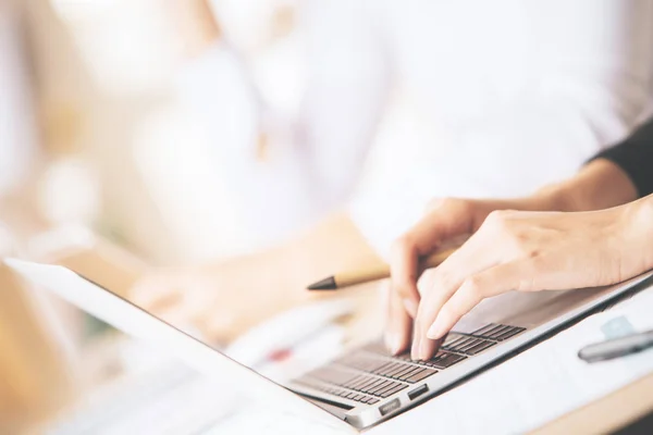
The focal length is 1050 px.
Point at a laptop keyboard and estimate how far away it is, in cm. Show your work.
Position in the image: (397, 371)
Edges: (295, 382), (521, 330)
Apparent span = √((521 − 295)² + (382 − 330)²) = 232 px
Real span ≈ 16.0 cm
Depth = focal length × real span ÷ apparent span = 1050 × 16.0 ÷ 232 = 72.4 cm
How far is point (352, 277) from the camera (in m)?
0.820
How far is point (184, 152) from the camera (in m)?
0.930
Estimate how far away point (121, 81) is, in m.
0.903
